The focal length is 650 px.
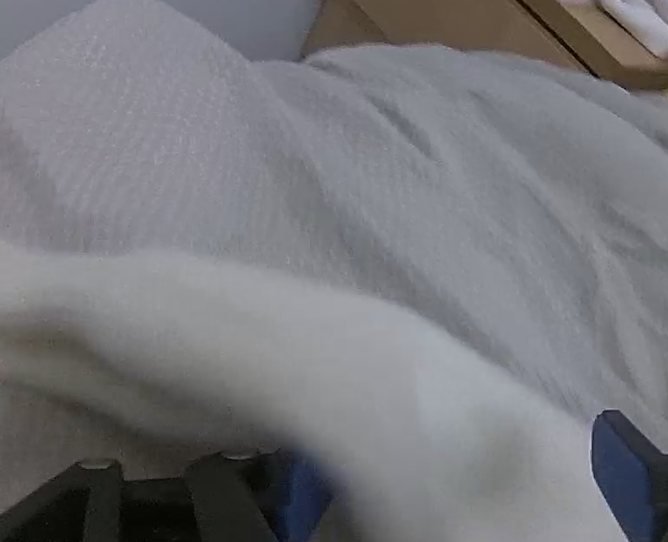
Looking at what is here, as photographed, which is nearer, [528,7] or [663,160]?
[663,160]

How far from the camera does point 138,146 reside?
23.7cm

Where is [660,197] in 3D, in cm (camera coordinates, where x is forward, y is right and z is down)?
(36.6, 19.8, -4.6)

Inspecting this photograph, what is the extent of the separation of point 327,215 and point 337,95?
113mm

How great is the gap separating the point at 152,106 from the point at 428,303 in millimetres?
136

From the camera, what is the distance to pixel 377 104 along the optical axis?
36.4 cm

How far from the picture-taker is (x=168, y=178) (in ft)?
0.76

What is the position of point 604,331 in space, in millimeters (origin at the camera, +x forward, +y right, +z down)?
(311, 135, 31)

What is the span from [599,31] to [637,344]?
0.39 metres

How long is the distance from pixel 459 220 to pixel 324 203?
78mm

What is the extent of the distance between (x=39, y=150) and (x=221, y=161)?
71mm

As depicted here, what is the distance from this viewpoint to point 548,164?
0.37m

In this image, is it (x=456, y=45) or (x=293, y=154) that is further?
(x=456, y=45)

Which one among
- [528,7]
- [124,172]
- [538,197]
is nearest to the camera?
[124,172]

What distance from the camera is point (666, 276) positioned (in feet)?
1.15

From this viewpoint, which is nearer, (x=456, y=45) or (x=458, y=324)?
(x=458, y=324)

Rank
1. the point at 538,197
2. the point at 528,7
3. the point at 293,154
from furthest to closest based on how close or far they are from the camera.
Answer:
the point at 528,7 → the point at 538,197 → the point at 293,154

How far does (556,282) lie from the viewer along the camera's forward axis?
31.8cm

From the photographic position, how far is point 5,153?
0.733 feet

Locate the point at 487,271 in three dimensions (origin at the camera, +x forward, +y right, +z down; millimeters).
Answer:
(295, 69, 0)

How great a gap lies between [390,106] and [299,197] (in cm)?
12.9

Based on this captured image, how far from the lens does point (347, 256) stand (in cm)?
25.8

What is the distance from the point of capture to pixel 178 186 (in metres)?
0.23
